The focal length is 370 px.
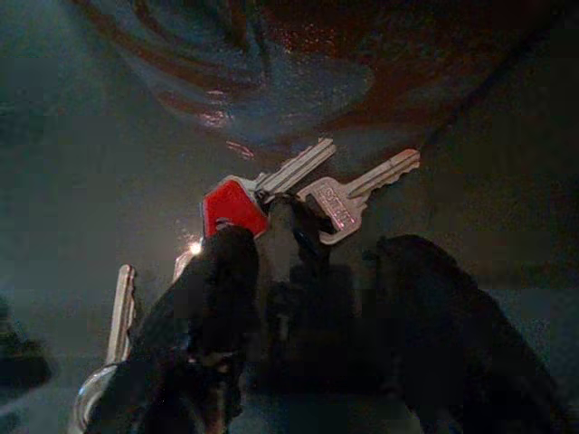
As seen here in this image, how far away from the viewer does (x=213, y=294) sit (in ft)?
0.233

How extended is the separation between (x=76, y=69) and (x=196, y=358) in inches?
5.04

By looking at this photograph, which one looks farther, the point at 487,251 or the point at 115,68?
the point at 115,68

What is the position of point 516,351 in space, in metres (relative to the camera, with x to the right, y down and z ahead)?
(0.038, 0.023, 0.062)

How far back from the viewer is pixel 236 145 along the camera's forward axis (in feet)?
0.425

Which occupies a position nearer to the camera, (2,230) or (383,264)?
(383,264)

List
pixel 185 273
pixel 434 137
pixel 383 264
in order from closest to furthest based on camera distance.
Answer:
1. pixel 185 273
2. pixel 383 264
3. pixel 434 137

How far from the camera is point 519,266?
114 millimetres

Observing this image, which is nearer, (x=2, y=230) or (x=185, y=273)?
(x=185, y=273)

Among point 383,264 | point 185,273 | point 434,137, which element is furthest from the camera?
point 434,137

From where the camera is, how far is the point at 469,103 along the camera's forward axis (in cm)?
12.6

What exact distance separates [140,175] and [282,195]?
5.1cm

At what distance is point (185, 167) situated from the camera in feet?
0.419

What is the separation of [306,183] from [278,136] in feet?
0.067

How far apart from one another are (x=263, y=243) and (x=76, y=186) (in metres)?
0.069

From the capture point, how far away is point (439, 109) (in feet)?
0.414

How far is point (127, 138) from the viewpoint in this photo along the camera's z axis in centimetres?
13.2

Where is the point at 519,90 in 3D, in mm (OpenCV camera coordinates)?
(79, -42, 125)

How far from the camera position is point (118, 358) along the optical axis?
0.107 metres

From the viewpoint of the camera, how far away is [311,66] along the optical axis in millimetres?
129

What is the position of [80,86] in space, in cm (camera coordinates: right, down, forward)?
(-7.9, -4.8, 13.7)

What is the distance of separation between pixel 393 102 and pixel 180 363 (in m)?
0.107

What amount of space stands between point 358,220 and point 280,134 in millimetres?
42
